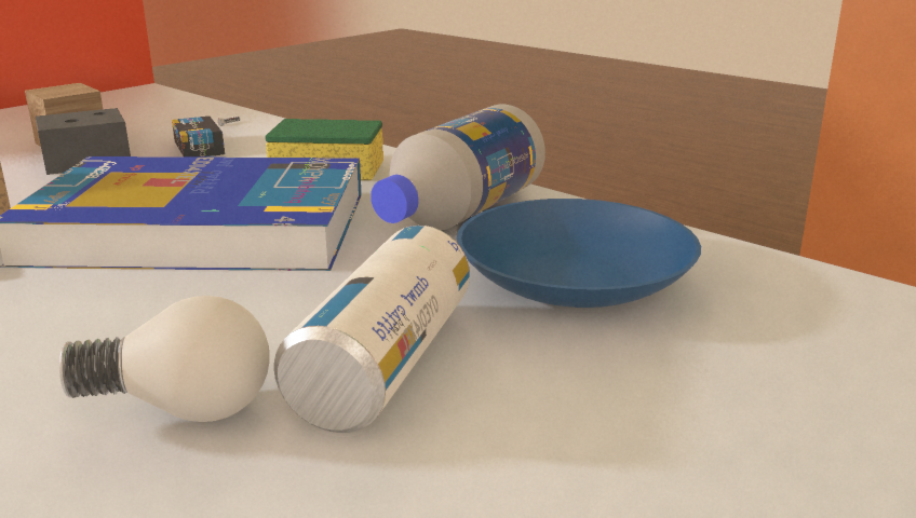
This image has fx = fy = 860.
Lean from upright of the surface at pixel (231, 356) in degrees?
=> 24
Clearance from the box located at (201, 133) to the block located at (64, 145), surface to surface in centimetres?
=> 4
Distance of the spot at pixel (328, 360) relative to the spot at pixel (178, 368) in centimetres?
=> 6
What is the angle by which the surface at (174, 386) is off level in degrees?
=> 86
